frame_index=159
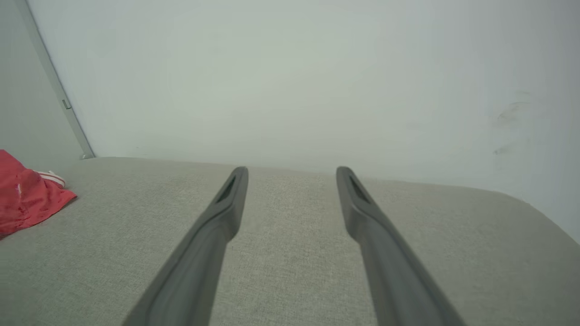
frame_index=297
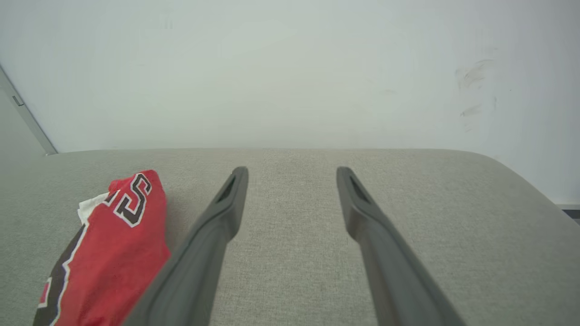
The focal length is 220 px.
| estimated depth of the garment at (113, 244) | 17.0 cm. |
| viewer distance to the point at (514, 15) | 43.4 cm. |
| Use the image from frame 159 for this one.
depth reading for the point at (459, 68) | 48.4 cm. |
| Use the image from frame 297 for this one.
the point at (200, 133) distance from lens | 68.7 cm. |
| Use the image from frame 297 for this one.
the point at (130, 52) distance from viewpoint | 57.9 cm. |
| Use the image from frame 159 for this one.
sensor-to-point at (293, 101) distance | 60.2 cm. |
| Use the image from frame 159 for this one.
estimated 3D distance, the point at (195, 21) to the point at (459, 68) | 65.7 cm. |
